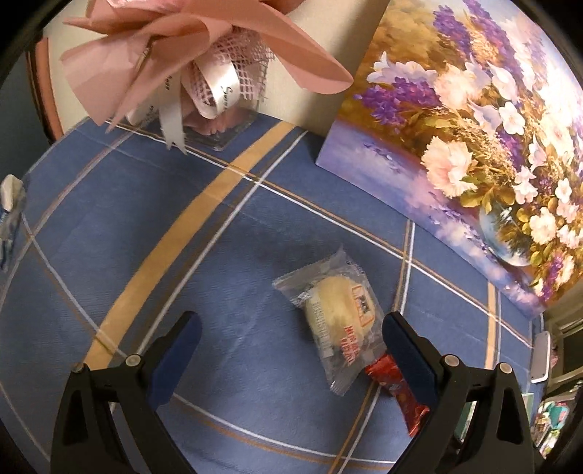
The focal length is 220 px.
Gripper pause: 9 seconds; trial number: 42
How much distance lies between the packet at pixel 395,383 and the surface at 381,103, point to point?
280 millimetres
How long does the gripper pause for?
9 seconds
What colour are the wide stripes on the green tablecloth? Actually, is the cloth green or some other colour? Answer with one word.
Blue
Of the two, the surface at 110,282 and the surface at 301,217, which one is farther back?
the surface at 301,217
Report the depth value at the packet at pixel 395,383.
146 millimetres
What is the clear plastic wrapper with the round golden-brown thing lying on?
It is lying on the striped cloth.
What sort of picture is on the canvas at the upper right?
It shows a bunch of pale and purple flowers.
